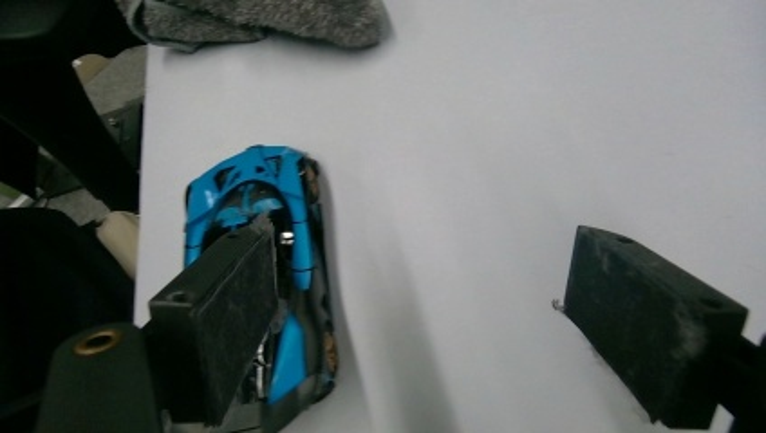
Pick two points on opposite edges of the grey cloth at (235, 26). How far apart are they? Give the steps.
Physical size ≈ 18.0 cm
Opposite edges: (130, 26), (382, 26)
Size in pixels = 382 - 130 = 252 px
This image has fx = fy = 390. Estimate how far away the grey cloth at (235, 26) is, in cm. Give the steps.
Depth = focal length × physical size / size in pixels = 390 × 18.0 / 252 = 27.9 cm
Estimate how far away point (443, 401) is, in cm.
15.6
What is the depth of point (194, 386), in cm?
6.5
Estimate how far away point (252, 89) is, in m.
0.270
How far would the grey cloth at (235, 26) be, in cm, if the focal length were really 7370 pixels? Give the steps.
Depth = focal length × physical size / size in pixels = 7370 × 18.0 / 252 = 526.4 cm
